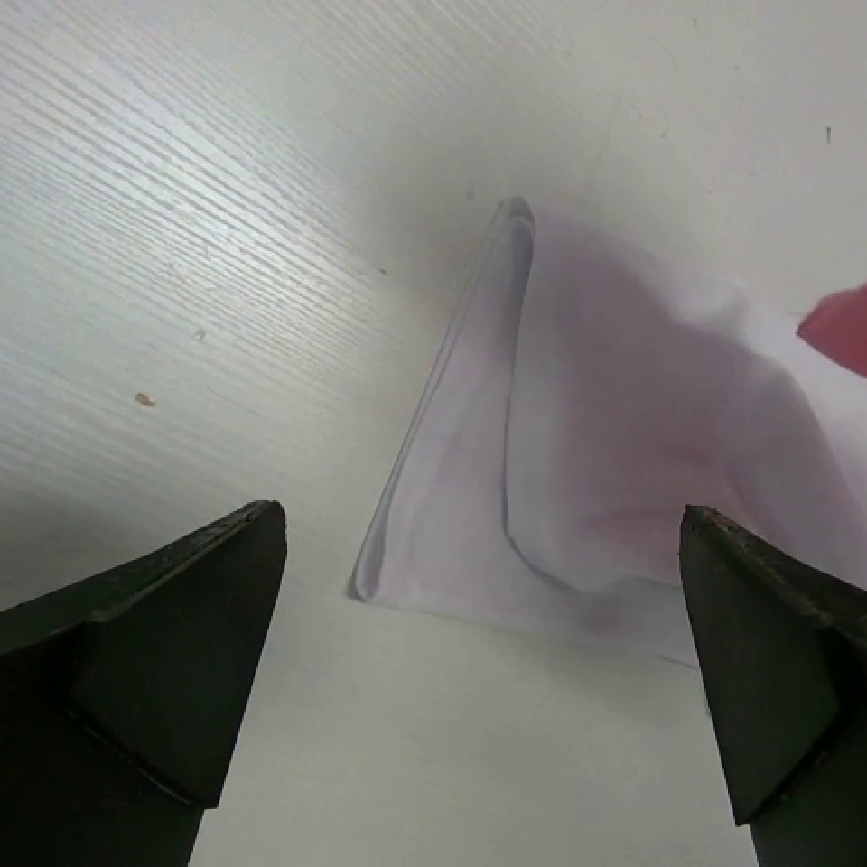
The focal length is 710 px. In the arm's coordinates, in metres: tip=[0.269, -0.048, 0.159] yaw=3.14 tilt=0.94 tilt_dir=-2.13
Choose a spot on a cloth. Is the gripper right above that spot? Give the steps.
Cloth: at (613, 389)
Going straight down, the gripper lands at: (265, 443)
Offset right in the picture ~ 0.173 m
Offset up in the picture ~ 0.014 m
Picture right, in the arm's axes = (cos(yaw), sin(yaw)) = (cos(3.14), sin(3.14)) = (-1.000, 0.002)
Picture up, in the arm's axes = (-sin(yaw), cos(yaw)) = (-0.002, -1.000)
Move = offset right * picture right + offset up * picture up = 0.173 * (-1.000, 0.002) + 0.014 * (-0.002, -1.000) = (-0.173, -0.014) m
New position = tip + move = (0.269, -0.048) + (-0.173, -0.014) = (0.096, -0.062) m
Distance to move = sqrt((-0.173)**2 + (-0.014)**2) = 0.174 m
Lined up (within 0.02 m)? 0.174 >= 0.02, so no
